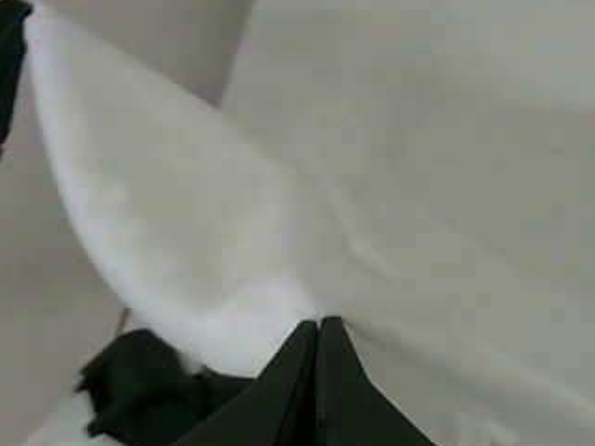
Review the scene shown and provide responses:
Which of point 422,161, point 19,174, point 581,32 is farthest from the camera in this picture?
point 19,174

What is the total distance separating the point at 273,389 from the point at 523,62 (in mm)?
418

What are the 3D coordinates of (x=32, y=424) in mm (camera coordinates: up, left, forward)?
(-228, 299, 842)

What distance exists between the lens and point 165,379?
53.5 cm

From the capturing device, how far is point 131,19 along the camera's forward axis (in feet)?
2.712

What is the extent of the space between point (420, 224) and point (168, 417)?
0.751 feet

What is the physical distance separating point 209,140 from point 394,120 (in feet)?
0.932

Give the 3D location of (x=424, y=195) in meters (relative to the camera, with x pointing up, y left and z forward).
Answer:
(0.020, -0.090, 0.518)

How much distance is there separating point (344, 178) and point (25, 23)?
28.4 cm

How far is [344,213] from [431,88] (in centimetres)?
12.0

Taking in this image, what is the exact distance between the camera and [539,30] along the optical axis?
46.9 centimetres

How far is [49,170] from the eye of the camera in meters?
0.803

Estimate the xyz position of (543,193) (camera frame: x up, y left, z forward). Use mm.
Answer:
(18, -150, 438)

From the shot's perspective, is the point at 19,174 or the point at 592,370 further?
the point at 19,174

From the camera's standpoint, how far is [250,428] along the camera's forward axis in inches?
3.58

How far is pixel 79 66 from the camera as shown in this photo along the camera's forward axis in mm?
337

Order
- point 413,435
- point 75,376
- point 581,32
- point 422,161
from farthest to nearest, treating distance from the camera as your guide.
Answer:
point 75,376
point 422,161
point 581,32
point 413,435

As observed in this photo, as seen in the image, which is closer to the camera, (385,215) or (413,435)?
(413,435)

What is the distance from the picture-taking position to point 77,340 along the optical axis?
855 mm

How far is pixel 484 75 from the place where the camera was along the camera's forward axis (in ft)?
1.634

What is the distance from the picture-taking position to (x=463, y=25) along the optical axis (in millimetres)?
526

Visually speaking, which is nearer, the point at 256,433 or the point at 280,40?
the point at 256,433

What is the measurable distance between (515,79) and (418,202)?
0.108m
